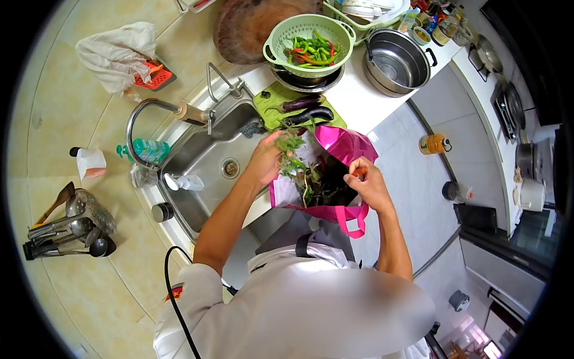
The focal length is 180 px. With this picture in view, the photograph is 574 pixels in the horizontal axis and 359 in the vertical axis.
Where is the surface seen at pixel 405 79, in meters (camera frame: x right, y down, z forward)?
(0.527, -0.403, 0.621)

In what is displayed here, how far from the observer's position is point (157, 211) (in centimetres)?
64.2

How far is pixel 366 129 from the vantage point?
62.2 centimetres

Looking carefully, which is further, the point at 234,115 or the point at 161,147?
the point at 234,115

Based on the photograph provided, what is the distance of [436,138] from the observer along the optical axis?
1082 mm

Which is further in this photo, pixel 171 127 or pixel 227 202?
pixel 171 127

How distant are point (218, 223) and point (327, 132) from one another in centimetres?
35.3

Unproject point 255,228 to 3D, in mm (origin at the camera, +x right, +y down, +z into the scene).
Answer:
(-271, 490, 1464)

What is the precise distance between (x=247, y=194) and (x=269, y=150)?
11.3cm

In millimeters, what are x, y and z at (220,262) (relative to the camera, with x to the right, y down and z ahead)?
(-154, 211, 361)

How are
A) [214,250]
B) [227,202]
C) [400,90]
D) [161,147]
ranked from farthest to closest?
1. [161,147]
2. [400,90]
3. [227,202]
4. [214,250]

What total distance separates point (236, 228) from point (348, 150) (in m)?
0.326

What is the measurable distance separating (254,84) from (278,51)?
19.8 cm

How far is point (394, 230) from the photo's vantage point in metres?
0.337

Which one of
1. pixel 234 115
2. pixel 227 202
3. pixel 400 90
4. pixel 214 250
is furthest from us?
pixel 234 115

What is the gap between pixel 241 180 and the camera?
0.411 meters

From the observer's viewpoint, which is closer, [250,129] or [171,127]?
[171,127]

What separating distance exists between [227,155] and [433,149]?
1515mm

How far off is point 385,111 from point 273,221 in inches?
47.65

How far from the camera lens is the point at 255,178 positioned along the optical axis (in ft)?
1.339

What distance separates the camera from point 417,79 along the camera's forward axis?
560mm

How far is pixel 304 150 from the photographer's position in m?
0.580

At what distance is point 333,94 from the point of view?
64.6 cm
